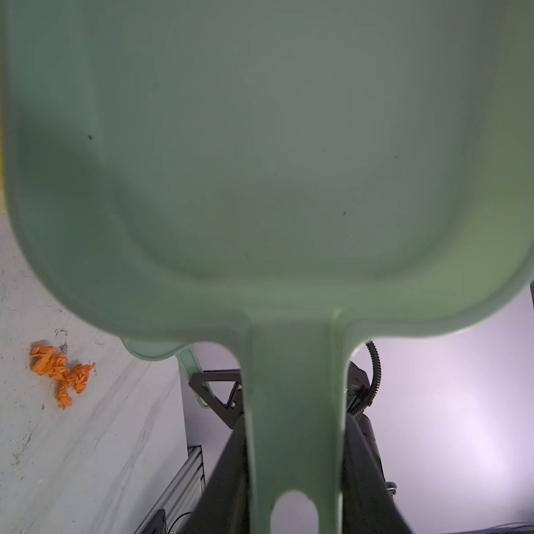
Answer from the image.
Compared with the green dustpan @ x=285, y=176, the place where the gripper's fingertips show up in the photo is lower.
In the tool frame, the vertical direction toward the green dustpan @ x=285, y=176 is up.
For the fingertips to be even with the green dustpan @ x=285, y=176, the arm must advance 3.6 centimetres.
